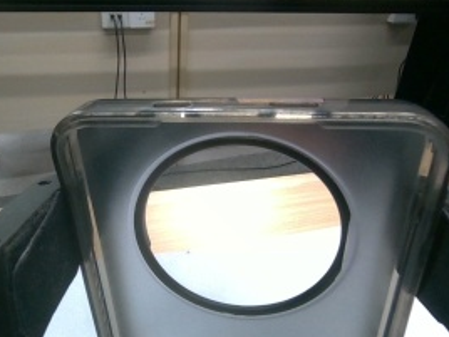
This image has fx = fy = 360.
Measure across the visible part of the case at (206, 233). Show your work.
True span ≈ 7.3 cm
Opposite edges: (77, 233), (428, 233)
Apparent span = 428 − 77 = 351 px
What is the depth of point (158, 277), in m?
0.086
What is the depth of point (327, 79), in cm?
159.8
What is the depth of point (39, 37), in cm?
113.4
